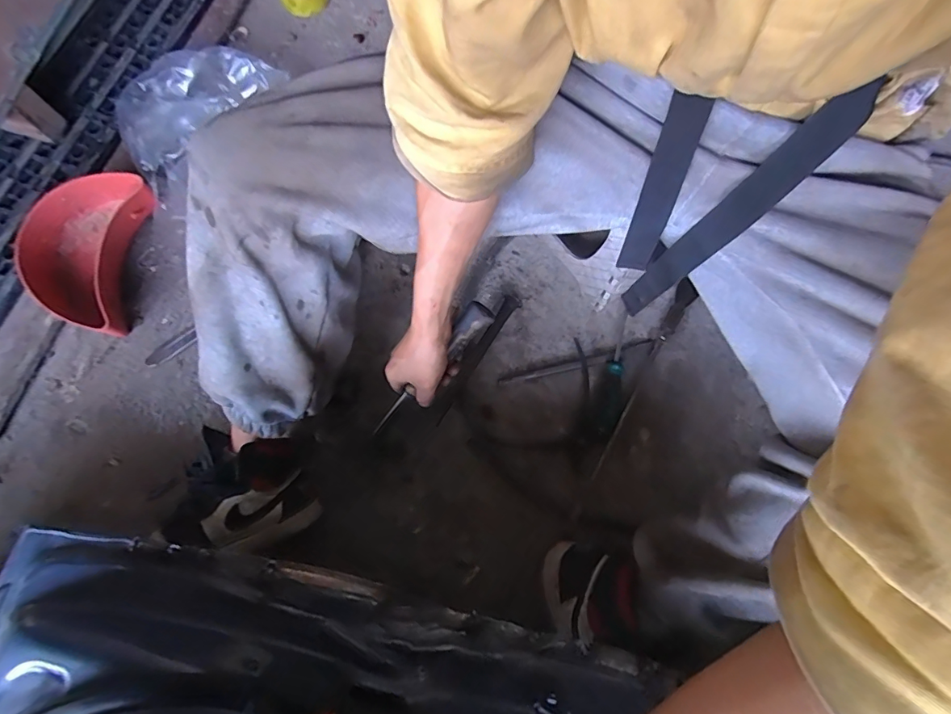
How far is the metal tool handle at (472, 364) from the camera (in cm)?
71.9
